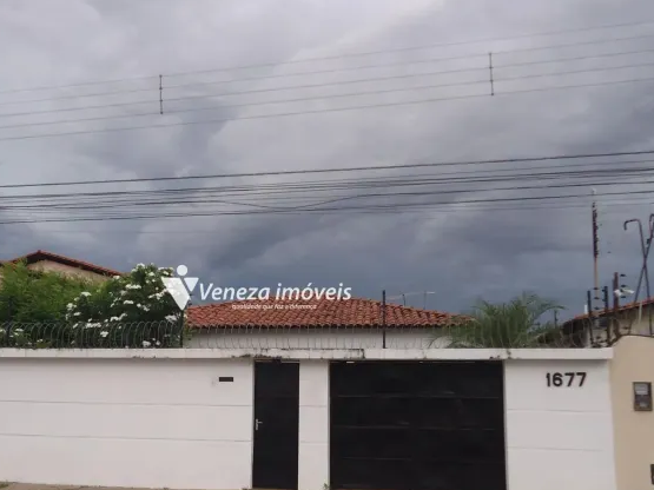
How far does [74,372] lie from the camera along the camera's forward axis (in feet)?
43.3

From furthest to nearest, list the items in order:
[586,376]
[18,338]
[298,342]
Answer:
[298,342] > [18,338] > [586,376]

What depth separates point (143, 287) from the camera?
1824 centimetres

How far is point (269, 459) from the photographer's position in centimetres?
1252

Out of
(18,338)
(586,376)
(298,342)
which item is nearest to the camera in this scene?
(586,376)

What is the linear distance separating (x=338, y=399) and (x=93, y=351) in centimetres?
443

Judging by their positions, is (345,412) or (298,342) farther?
(298,342)

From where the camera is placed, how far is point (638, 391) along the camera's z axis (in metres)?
12.2

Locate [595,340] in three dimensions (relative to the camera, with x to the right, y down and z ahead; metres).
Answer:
(4.43, 1.61, 12.89)

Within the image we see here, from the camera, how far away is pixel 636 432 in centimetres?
1203

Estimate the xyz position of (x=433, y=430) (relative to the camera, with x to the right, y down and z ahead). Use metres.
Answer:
(1.74, 3.07, 12.49)

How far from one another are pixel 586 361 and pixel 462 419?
2.14 meters

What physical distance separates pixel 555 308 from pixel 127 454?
7.97 metres

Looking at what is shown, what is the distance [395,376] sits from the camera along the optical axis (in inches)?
501

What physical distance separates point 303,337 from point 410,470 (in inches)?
428

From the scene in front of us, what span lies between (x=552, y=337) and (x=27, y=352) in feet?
31.1

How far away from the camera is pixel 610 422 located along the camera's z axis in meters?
12.1

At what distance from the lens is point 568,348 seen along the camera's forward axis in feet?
40.4

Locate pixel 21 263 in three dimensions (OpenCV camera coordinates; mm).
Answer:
(-9814, 581, 23491)

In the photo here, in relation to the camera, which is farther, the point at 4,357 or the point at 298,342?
the point at 298,342

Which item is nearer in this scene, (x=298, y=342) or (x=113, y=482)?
(x=113, y=482)

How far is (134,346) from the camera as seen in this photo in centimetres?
1339

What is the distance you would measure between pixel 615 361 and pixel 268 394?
5600 millimetres
